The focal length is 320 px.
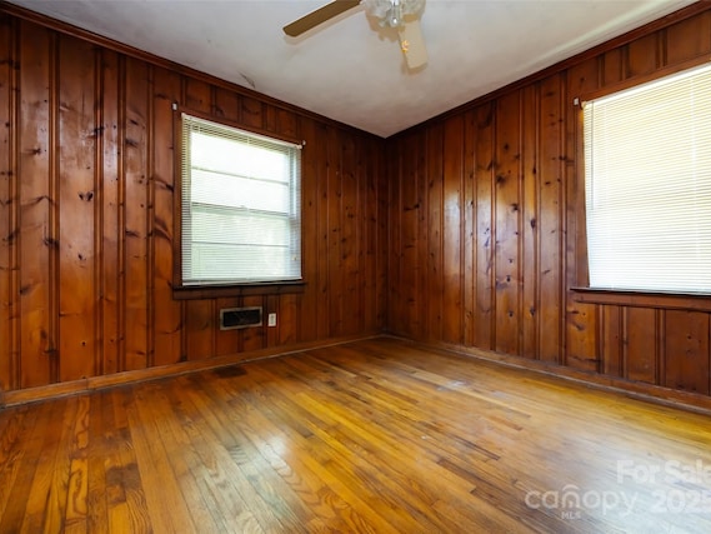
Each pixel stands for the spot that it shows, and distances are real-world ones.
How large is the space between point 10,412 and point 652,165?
14.3ft

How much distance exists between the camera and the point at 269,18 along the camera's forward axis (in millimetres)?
2053

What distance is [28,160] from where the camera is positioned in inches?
78.8

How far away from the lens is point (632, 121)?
2.28 metres

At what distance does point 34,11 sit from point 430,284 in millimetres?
3789

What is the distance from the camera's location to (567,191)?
258 centimetres

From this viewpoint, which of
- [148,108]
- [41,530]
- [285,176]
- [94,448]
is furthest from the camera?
[285,176]

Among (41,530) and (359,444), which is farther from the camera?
(359,444)

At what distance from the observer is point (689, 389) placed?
6.79 feet

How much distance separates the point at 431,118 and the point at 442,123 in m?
0.16

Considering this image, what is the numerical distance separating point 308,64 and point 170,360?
263cm

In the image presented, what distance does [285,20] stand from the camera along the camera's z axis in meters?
2.08

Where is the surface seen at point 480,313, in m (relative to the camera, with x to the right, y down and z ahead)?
(1.21, 0.45, 3.14)

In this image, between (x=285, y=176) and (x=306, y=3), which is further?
(x=285, y=176)

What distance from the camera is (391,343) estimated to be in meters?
3.66

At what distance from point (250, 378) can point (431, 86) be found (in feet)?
9.72

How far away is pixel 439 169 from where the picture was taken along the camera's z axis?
11.5 ft

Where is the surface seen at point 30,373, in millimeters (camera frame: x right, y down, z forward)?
(-2115, 690, 2002)

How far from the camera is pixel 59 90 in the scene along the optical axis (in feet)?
6.90

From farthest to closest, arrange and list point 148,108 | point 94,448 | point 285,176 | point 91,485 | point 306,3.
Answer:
point 285,176 → point 148,108 → point 306,3 → point 94,448 → point 91,485

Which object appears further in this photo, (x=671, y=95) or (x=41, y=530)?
(x=671, y=95)

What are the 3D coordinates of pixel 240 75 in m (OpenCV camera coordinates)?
(-0.99, -1.63, 2.69)

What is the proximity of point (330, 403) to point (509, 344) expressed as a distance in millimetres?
1786
